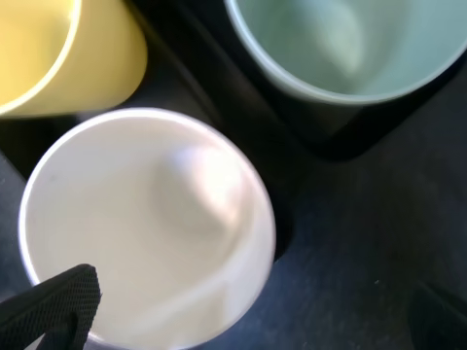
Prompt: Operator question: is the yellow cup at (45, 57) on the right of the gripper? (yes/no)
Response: no

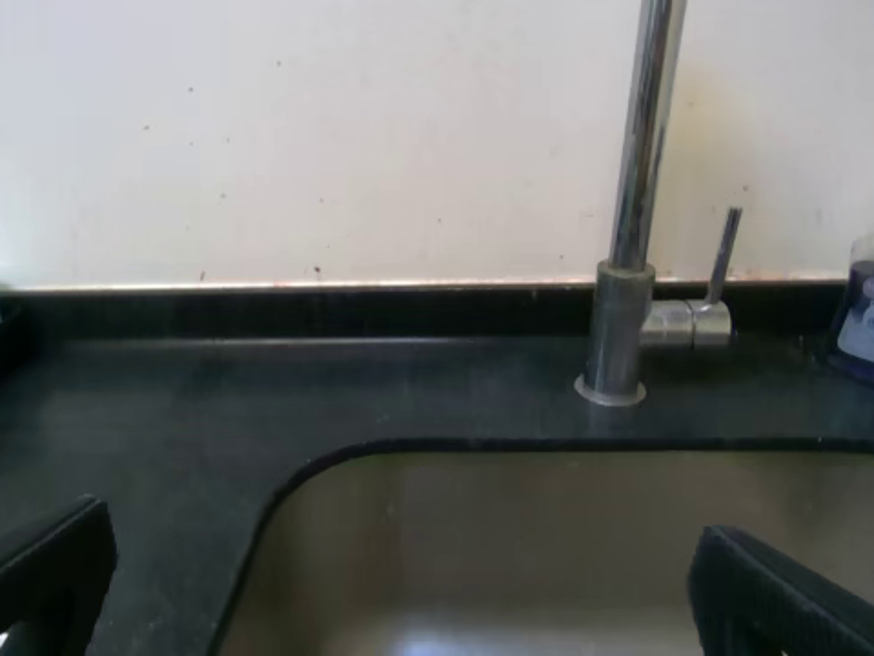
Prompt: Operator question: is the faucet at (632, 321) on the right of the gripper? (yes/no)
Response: yes

